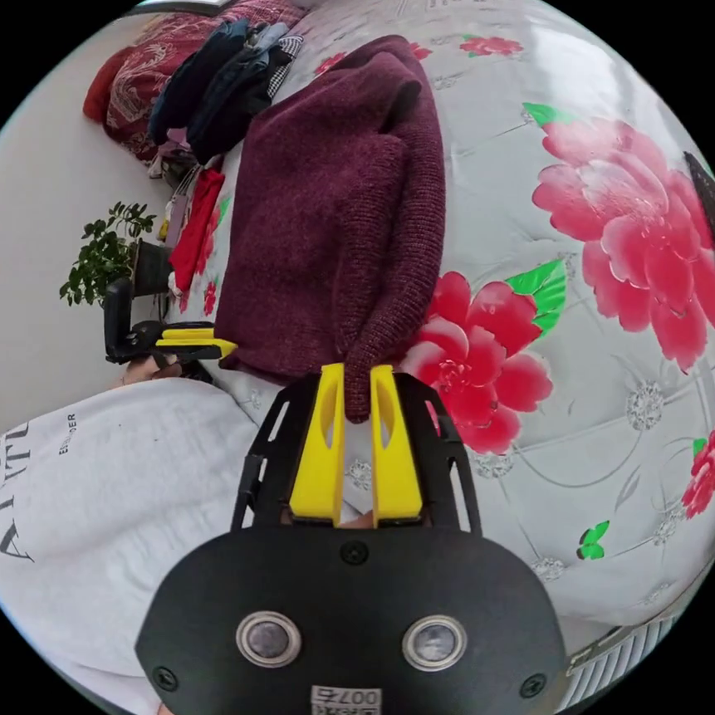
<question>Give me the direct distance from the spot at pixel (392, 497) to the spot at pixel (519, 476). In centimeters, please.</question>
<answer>14.5 centimetres</answer>
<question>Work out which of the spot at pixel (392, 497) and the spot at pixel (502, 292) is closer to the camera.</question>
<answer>the spot at pixel (392, 497)</answer>
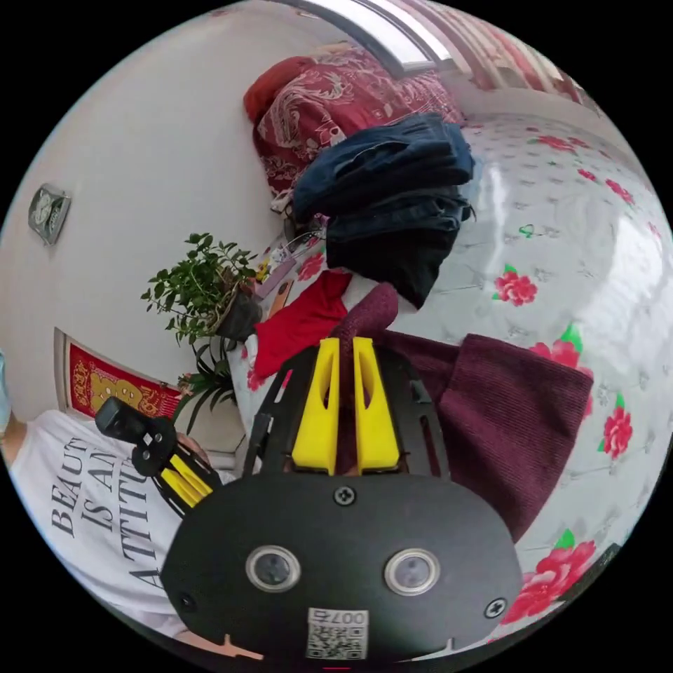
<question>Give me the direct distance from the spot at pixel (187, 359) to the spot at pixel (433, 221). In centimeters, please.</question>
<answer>147.8 centimetres</answer>
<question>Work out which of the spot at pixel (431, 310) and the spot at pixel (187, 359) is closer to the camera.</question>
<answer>the spot at pixel (431, 310)</answer>
